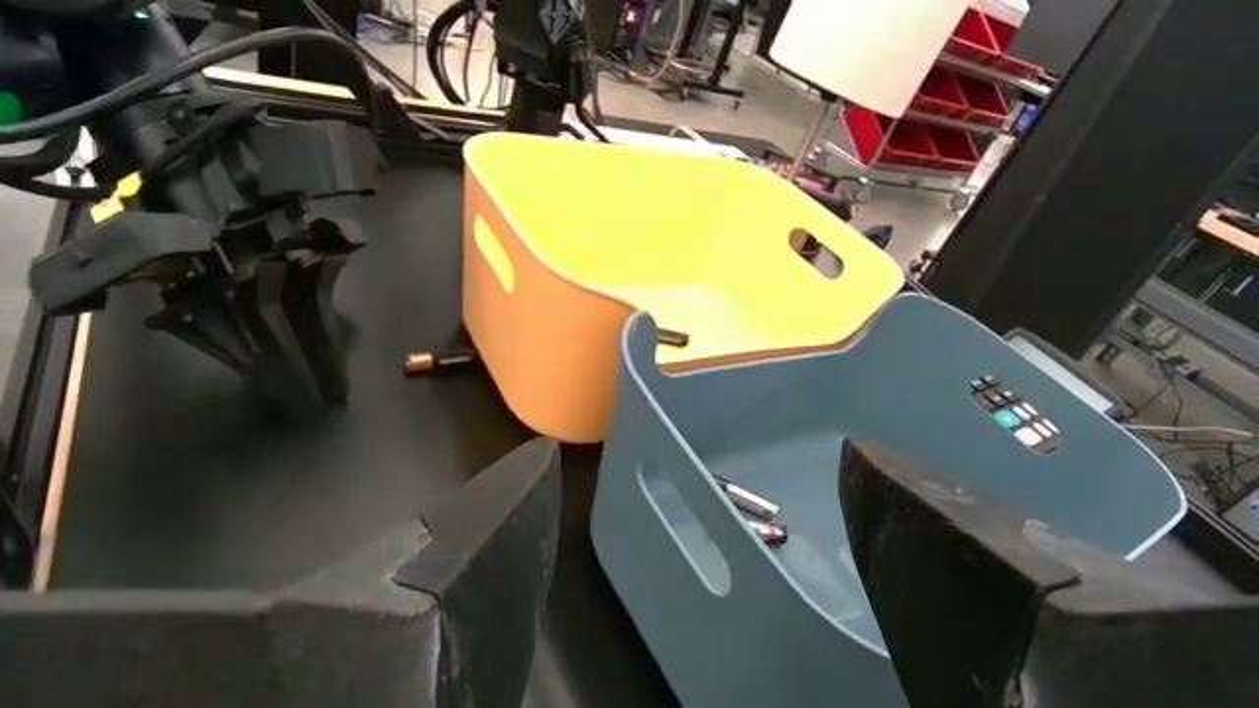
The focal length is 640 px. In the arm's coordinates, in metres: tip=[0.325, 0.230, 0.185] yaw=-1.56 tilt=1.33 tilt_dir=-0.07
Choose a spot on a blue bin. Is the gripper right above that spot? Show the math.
Blue bin: at (750, 610)
Spot straight below the gripper: below the image
Error right in the image ≈ 0.059 m
Error up in the image ≈ 0.046 m
Image right, in the arm's axes = (cos(yaw), sin(yaw)) = (cos(-1.56), sin(-1.56)) = (0.011, -1.000)
Image up, in the arm's axes = (-sin(yaw), cos(yaw)) = (1.000, 0.011)
Move = error right × image right + error up × image up = 0.059 × (0.011, -1.000) + 0.046 × (1.000, 0.011) = (0.047, -0.058) m
Target = tip + move = (0.325, 0.230) + (0.047, -0.058) = (0.372, 0.172) m
Length of the move = √(0.047² + (-0.058)²) = 0.075 m
Lined up (within 0.02 m)? 0.075 ≥ 0.02, so no
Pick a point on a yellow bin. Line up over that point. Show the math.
Yellow bin: at (614, 229)
Spot straight below the gripper: below the image
Error right in the image ≈ 0.011 m
Error up in the image ≈ 0.397 m
Image right, in the arm's axes = (cos(yaw), sin(yaw)) = (cos(-1.56), sin(-1.56)) = (0.011, -1.000)
Image up, in the arm's axes = (-sin(yaw), cos(yaw)) = (1.000, 0.011)
Move = error right × image right + error up × image up = 0.011 × (0.011, -1.000) + 0.397 × (1.000, 0.011) = (0.397, -0.007) m
Target = tip + move = (0.325, 0.230) + (0.397, -0.007) = (0.722, 0.223) m
Length of the move = √(0.397² + (-0.007)²) = 0.397 m
Lined up before moving (within 0.02 m)? 0.397 ≥ 0.02, so no
